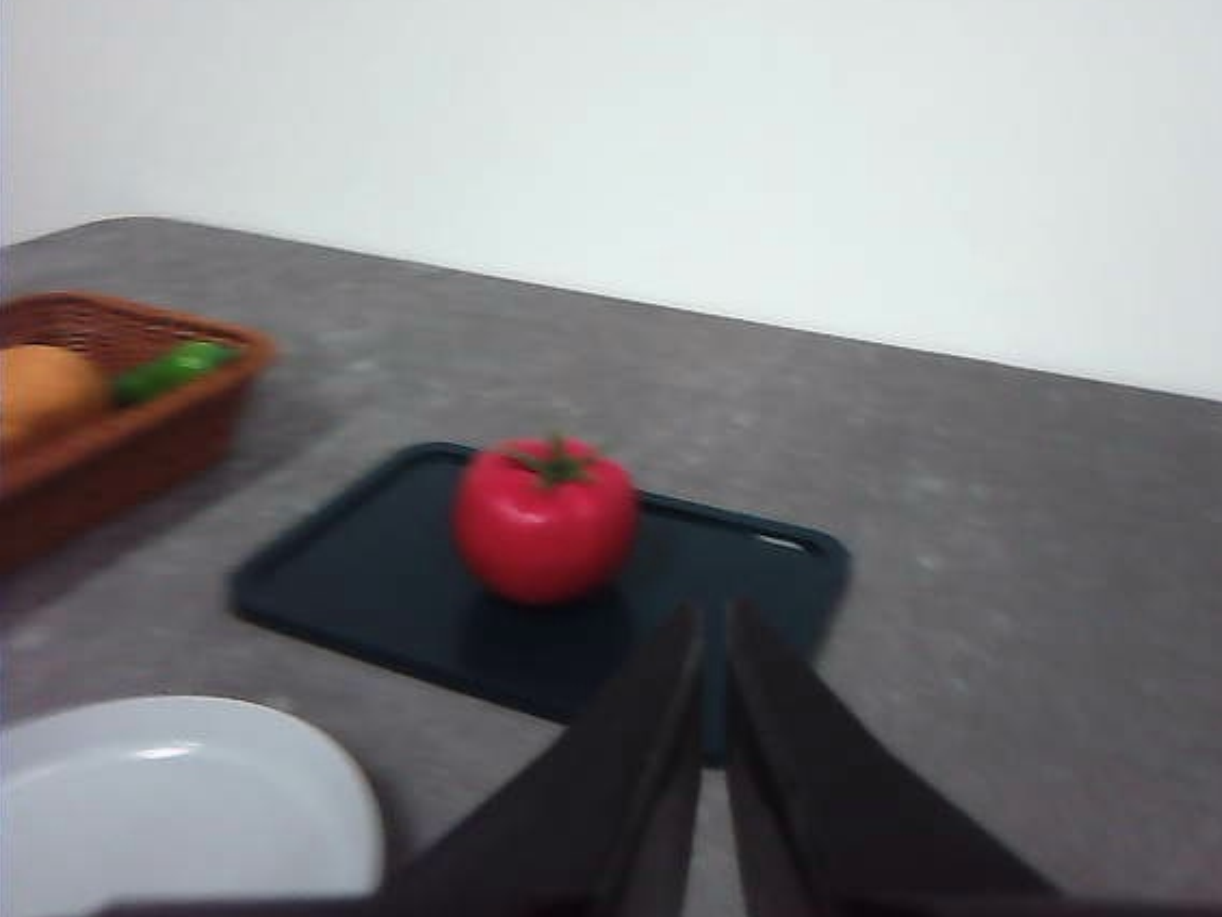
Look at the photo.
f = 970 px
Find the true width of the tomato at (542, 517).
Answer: Approximately 0.081 meters.
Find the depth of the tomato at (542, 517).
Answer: Approximately 0.421 meters.
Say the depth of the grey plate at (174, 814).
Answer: It's roughly 0.341 meters from the lens.
